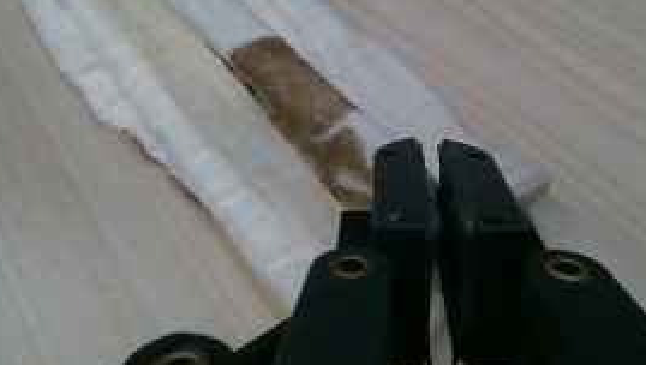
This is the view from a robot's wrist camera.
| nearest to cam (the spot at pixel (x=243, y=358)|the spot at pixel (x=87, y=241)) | The spot at pixel (x=243, y=358). |
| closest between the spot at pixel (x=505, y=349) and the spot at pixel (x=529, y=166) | The spot at pixel (x=505, y=349). |
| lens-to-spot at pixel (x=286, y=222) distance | 5.5in. |
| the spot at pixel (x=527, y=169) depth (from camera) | 5.5in. |
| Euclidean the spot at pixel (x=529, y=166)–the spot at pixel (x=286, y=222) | 2.7in. |
